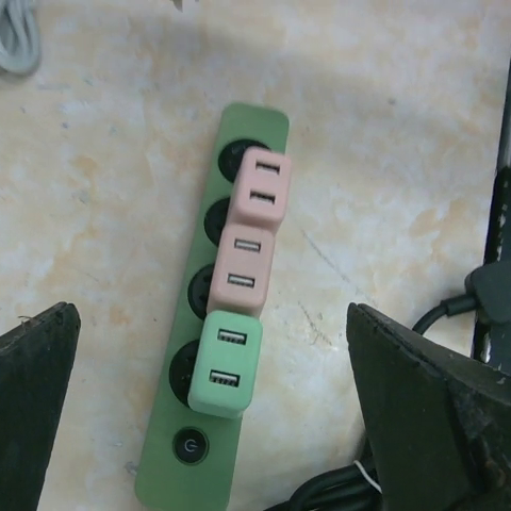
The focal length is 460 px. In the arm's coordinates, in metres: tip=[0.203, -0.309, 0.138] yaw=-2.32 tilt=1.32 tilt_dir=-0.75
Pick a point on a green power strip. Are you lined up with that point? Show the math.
Green power strip: at (185, 471)
Going straight down, the gripper lands at: (210, 352)
Error right in the image ≈ -0.012 m
Error up in the image ≈ -0.045 m
Image right, in the arm's axes = (cos(yaw), sin(yaw)) = (cos(-2.32), sin(-2.32)) = (-0.681, -0.732)
Image up, in the arm's axes = (-sin(yaw), cos(yaw)) = (0.732, -0.681)
Move = error right × image right + error up × image up = -0.012 × (-0.681, -0.732) + (-0.045) × (0.732, -0.681) = (-0.025, 0.039) m
New position = tip + move = (0.203, -0.309) + (-0.025, 0.039) = (0.178, -0.270) m
Distance to move = √((-0.025)² + 0.039²) = 0.046 m
Lined up (within 0.02 m)? 0.046 ≥ 0.02, so no
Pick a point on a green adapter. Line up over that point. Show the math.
Green adapter: at (220, 394)
Going straight down, the gripper lands at: (210, 352)
Error right in the image ≈ 0.004 m
Error up in the image ≈ -0.016 m
Image right, in the arm's axes = (cos(yaw), sin(yaw)) = (cos(-2.32), sin(-2.32)) = (-0.681, -0.732)
Image up, in the arm's axes = (-sin(yaw), cos(yaw)) = (0.732, -0.681)
Move = error right × image right + error up × image up = 0.004 × (-0.681, -0.732) + (-0.016) × (0.732, -0.681) = (-0.014, 0.008) m
New position = tip + move = (0.203, -0.309) + (-0.014, 0.008) = (0.189, -0.301) m
Distance to move = √((-0.014)² + 0.008²) = 0.016 m
Lined up already (within 0.02 m)? 0.016 < 0.02, so yes
